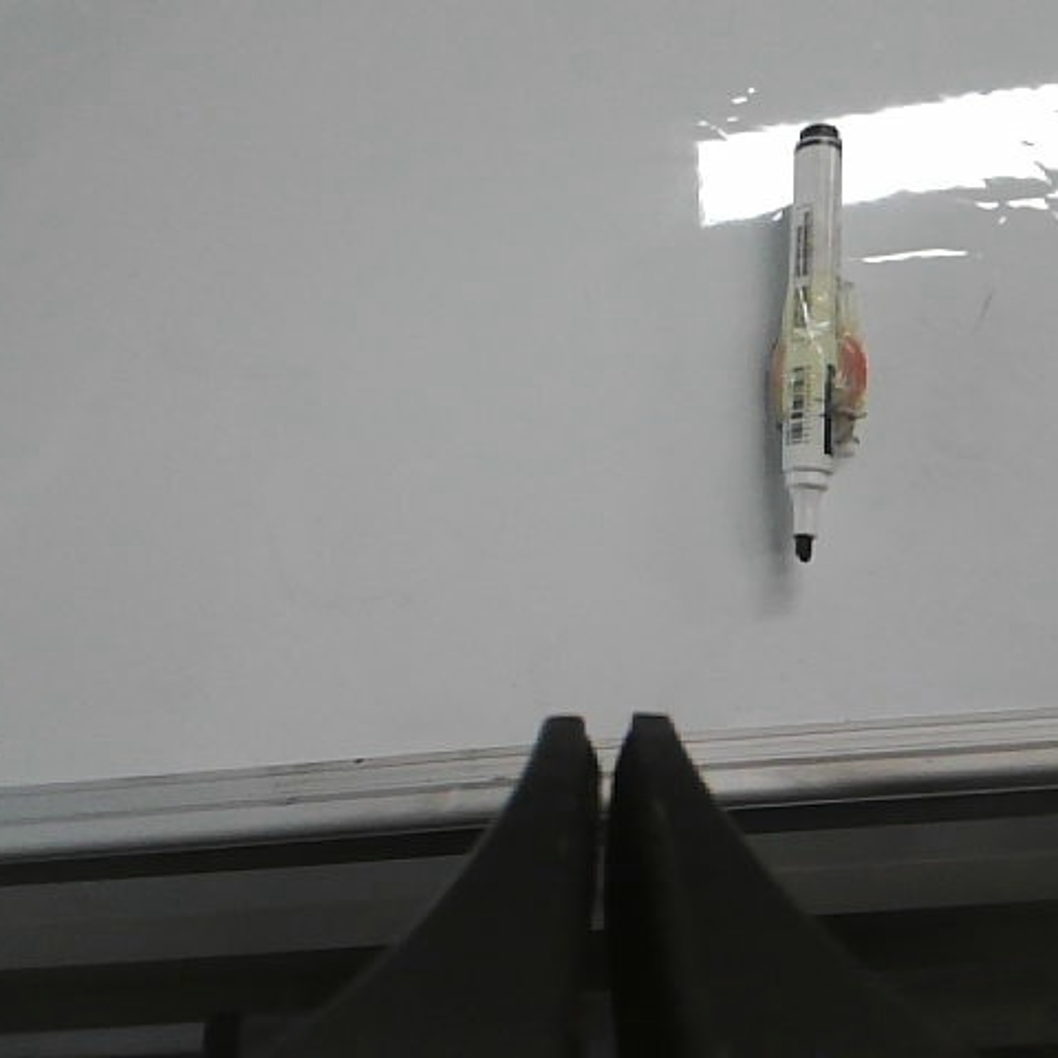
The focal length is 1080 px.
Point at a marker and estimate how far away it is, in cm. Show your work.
Location: (821, 375)
Edges: (819, 124), (819, 499)
Span in pixels = 499 - 124 = 375 px
Real span ≈ 11.8 cm
Depth = focal length × real span / span in pixels = 1080 × 11.8 / 375 = 34.0 cm
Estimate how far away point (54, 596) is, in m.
0.329
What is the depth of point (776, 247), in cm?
36.0
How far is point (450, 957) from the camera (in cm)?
7.1
